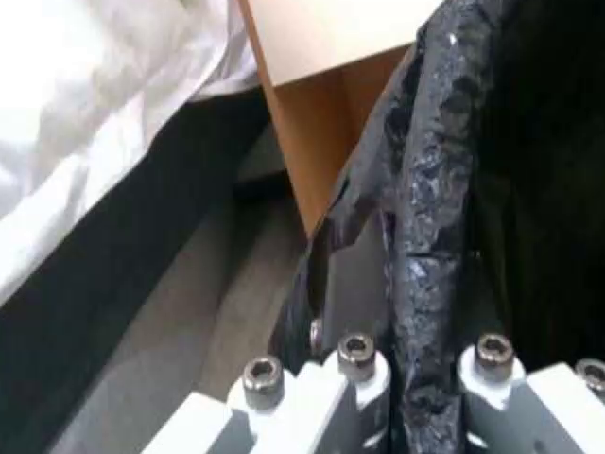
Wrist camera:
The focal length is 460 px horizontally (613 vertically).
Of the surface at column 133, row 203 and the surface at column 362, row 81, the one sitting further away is the surface at column 362, row 81.
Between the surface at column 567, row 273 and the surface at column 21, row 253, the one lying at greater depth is the surface at column 21, row 253.
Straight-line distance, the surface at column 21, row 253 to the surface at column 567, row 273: 35 centimeters.
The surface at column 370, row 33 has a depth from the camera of 56 centimeters.
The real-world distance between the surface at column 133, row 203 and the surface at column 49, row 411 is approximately 17 centimeters.
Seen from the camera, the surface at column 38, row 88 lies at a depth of 36 centimeters.
